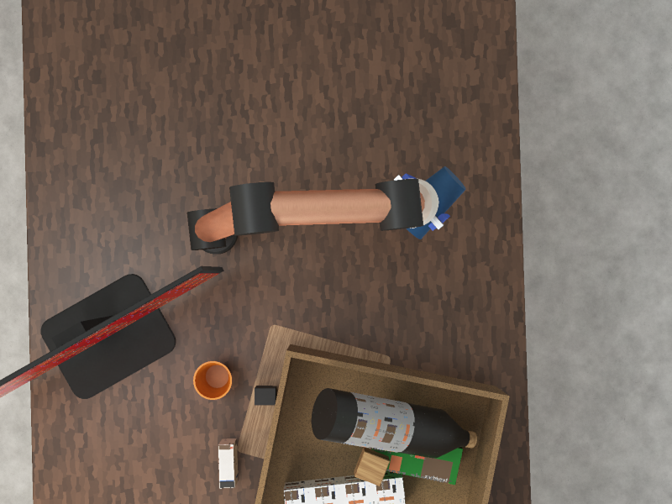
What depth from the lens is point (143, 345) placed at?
6.970 ft

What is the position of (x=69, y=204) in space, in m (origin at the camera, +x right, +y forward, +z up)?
(-0.510, 2.139, 0.091)

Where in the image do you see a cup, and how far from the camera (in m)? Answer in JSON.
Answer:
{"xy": [212, 380], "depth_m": 2.129}

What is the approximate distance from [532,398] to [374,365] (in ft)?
3.34

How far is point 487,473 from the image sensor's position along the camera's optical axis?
196.5cm

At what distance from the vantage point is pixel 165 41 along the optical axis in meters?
2.15

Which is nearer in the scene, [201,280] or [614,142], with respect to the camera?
[201,280]

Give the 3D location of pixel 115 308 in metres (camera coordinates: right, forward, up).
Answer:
(-0.419, 2.126, -0.108)

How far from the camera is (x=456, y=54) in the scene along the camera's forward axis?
7.038ft

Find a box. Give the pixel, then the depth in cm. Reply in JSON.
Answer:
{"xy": [228, 463], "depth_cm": 205.6}

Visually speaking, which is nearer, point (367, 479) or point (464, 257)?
point (367, 479)

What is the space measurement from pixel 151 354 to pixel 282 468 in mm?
329

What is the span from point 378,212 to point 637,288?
5.068 feet

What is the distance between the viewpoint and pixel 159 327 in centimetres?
212.5

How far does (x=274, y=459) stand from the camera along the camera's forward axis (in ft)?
6.98

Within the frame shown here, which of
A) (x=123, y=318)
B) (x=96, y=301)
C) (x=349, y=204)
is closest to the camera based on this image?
(x=349, y=204)

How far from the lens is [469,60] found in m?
2.15

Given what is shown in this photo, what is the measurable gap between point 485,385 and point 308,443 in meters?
0.35

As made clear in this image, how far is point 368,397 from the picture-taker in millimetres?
1914
